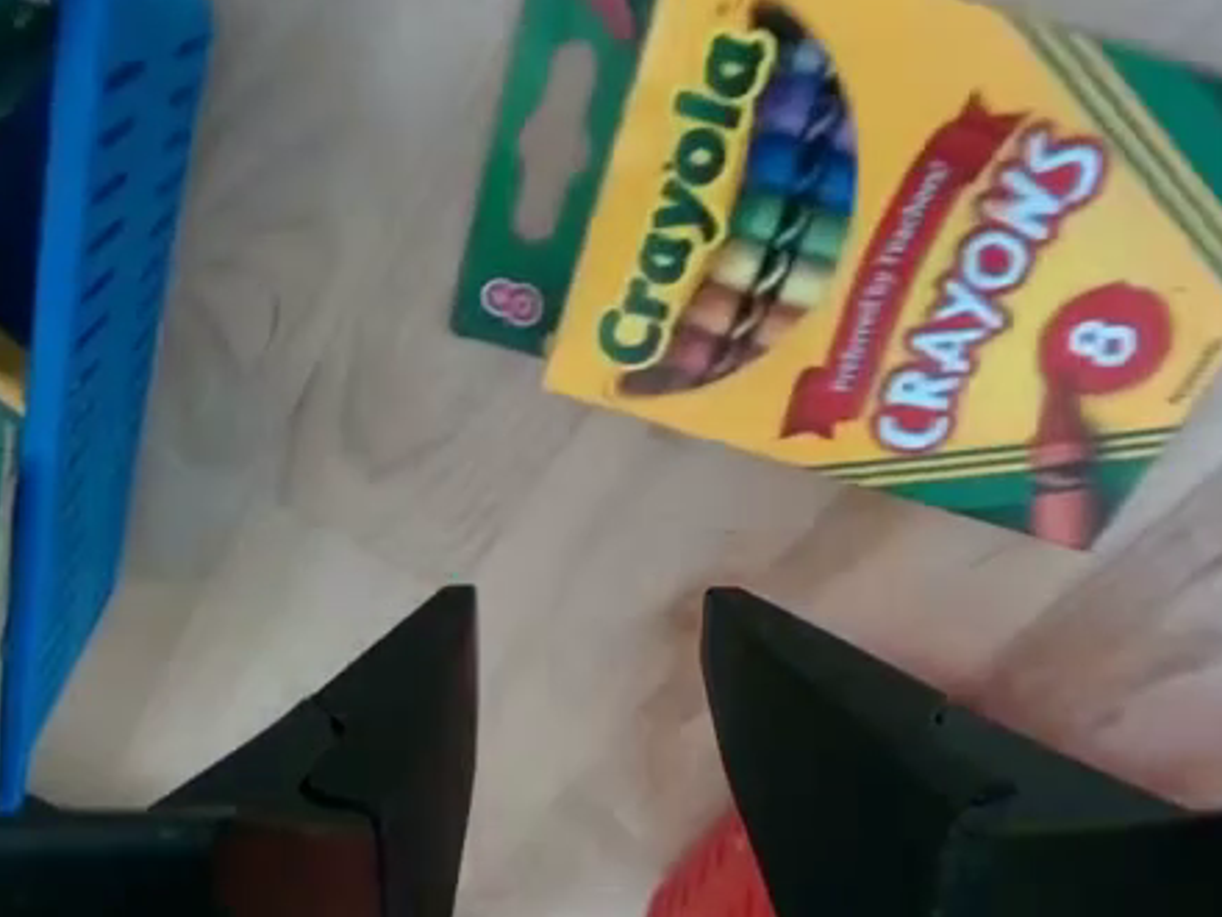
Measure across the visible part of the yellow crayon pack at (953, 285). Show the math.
True size ≈ 6.9 cm
Opposite edges: (892, 490), (1033, 19)
Apparent size = √((1033 - 892)² + (490 - 19)²) = 492 px
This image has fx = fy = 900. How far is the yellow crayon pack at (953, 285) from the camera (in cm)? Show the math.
Depth = focal length × true size / apparent size = 900 × 6.9 / 492 = 12.6 cm
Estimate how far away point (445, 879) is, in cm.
8.5
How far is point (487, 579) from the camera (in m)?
0.180
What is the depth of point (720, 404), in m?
0.142
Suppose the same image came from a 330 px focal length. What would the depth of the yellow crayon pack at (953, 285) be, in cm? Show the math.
Depth = focal length × true size / apparent size = 330 × 6.9 / 492 = 4.6 cm
